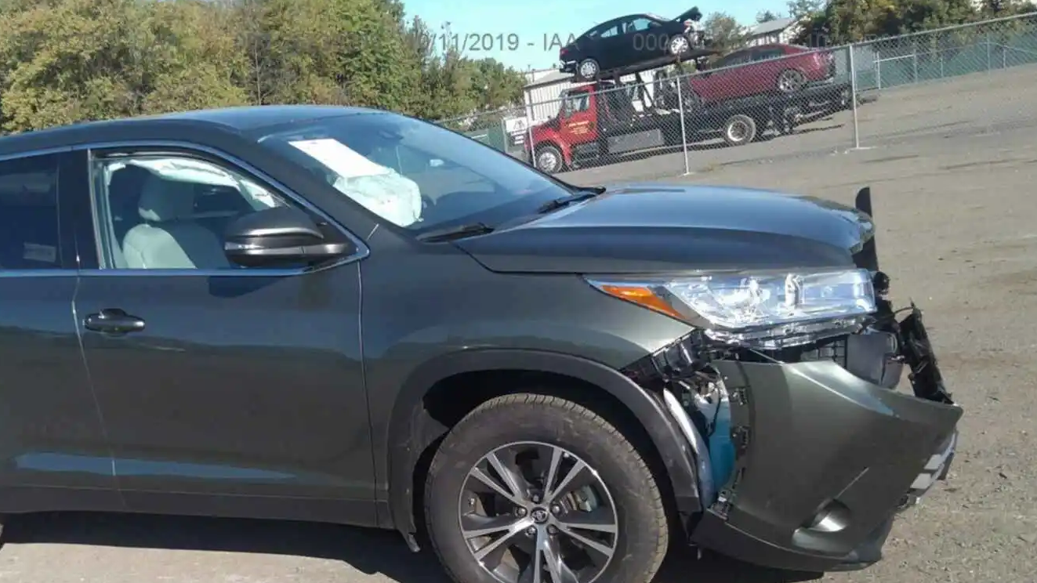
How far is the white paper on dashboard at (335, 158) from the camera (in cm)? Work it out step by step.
Opposite edges: (289, 142), (393, 173)
True size ≈ 41.8 cm
Size in the image = √((393 − 289)² + (173 − 142)²) = 109 px
Focal length ≈ 1220 px
Depth = focal length × true size / size in the image = 1220 × 41.8 / 109 = 467.9 cm
